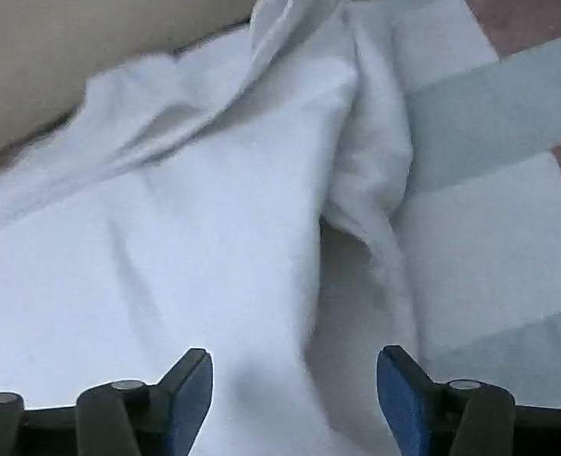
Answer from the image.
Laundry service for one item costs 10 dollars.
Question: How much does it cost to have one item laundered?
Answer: 10 dollars

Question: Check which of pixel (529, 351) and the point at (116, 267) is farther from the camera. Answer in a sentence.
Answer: The more distant is the point at (116, 267).

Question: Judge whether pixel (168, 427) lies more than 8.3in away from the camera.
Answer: No.

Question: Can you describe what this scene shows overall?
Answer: A large piece of white fabric lies in loose folds over a surface with pale and grey-blue bands. Two dark gripper fingers reach in from the bottom edge, and a plain beige-grey area fills the top left corner.

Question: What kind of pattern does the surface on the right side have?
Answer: It has wide pale and grey-blue bands, with small brownish patches near the edge.

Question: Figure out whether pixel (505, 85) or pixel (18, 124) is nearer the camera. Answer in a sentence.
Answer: I'd say pixel (505, 85).

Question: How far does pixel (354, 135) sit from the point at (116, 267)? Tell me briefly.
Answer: Just about 4.9in.

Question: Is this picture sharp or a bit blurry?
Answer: It is a bit blurry, with soft edges and little fine detail.

